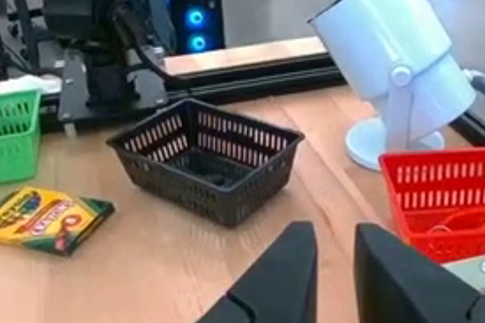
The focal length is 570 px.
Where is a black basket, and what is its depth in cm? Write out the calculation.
Position in the image: (205, 156)
Edge pixels: (122, 132), (283, 186)
Apparent span = √((283 - 122)² + (186 - 132)²) = 170 px
True span ≈ 16.5 cm
Depth = focal length · true span / apparent span = 570 · 16.5 / 170 = 55.3 cm
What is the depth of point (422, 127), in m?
0.531
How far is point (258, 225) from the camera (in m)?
0.506
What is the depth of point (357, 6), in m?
0.503
